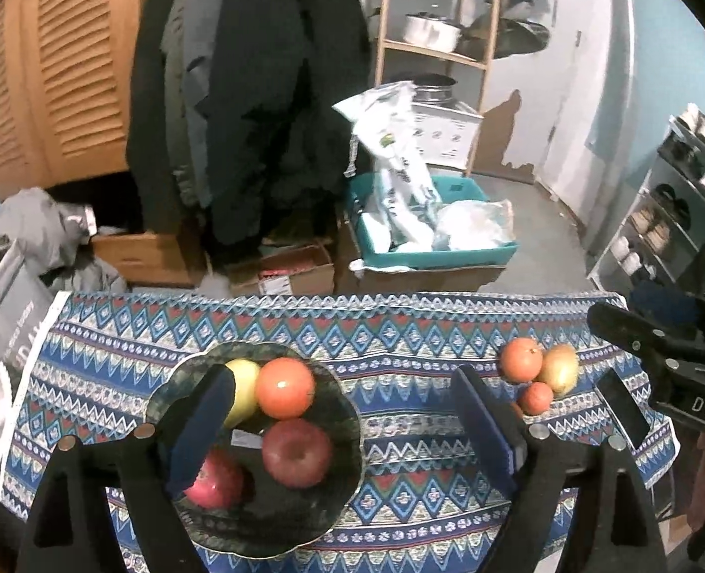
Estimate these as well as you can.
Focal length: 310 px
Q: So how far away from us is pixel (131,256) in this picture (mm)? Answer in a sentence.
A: From the lens, pixel (131,256) is about 731 mm away.
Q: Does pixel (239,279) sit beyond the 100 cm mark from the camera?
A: No
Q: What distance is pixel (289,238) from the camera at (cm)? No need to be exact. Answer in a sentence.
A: Relative to the camera, pixel (289,238) sits at a depth of 88 cm.
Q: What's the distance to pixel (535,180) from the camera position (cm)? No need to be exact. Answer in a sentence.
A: Pixel (535,180) lies at roughly 169 cm from the camera.
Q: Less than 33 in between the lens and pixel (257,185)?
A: Yes
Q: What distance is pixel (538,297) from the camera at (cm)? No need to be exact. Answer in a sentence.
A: From the viewpoint of this photo, pixel (538,297) is 47 cm away.
